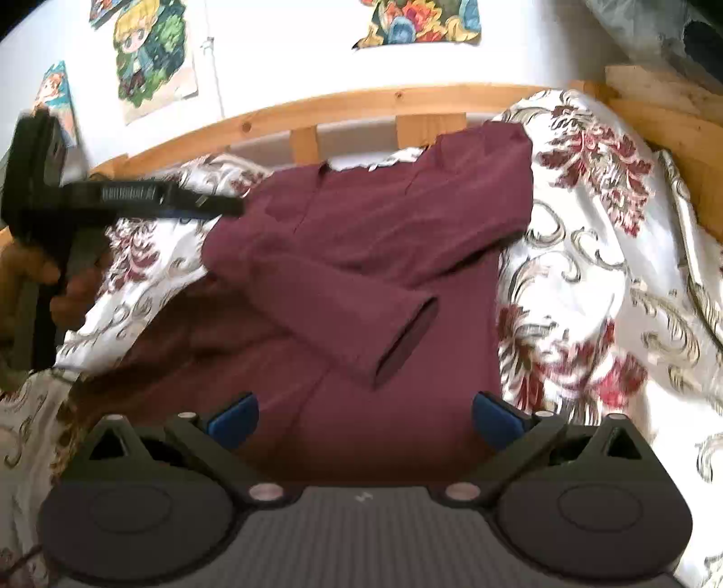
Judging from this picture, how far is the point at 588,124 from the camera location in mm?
288

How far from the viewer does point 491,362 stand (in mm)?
224

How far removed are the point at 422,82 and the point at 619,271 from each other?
49.7 cm

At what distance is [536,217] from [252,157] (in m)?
0.55

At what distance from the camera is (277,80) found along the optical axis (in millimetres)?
535

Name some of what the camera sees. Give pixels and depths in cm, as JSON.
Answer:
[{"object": "wooden bed rail", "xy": [280, 113], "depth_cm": 51.8}, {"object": "floral bedspread", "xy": [588, 253], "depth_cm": 24.3}]

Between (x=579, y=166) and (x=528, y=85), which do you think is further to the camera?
(x=528, y=85)

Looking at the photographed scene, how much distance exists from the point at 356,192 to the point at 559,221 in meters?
0.25

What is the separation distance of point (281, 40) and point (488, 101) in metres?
0.41

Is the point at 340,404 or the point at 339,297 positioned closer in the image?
the point at 340,404

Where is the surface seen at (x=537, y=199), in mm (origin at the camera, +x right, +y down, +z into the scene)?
(174, -116, 293)

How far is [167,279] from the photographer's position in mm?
420

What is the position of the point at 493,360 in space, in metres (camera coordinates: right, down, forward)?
(0.090, 0.033, 0.225)

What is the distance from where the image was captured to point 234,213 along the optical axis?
23.7 centimetres

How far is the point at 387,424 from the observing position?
20.5cm

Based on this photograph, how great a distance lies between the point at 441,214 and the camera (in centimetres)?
32.8

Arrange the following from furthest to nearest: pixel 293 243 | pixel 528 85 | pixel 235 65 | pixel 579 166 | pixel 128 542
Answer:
pixel 235 65
pixel 528 85
pixel 293 243
pixel 579 166
pixel 128 542

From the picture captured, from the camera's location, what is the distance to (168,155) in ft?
1.92
